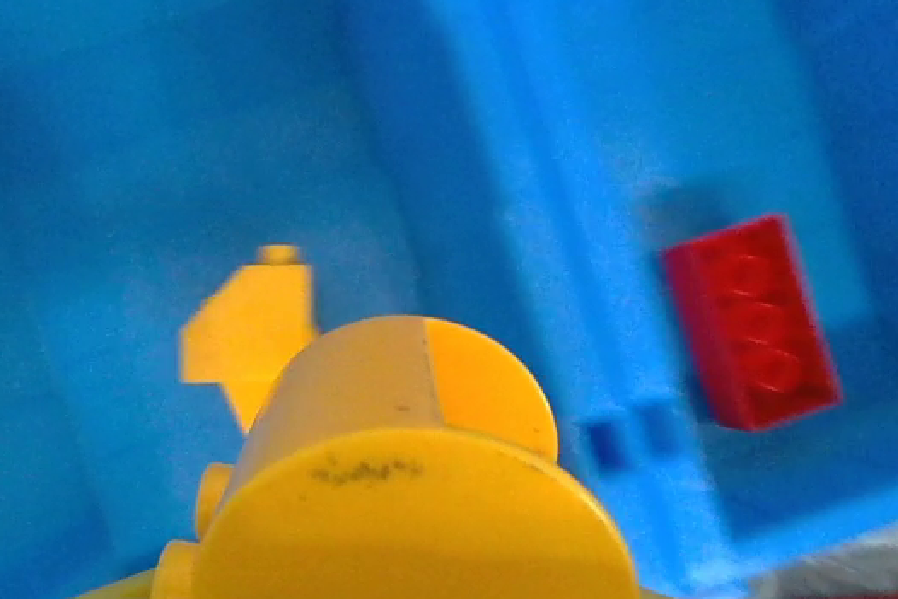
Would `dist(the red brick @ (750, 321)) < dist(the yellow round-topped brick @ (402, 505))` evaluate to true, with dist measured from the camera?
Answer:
no
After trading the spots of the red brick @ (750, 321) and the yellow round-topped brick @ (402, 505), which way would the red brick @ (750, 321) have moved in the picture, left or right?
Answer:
left
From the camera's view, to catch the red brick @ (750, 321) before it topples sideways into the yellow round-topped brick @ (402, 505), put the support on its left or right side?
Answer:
left
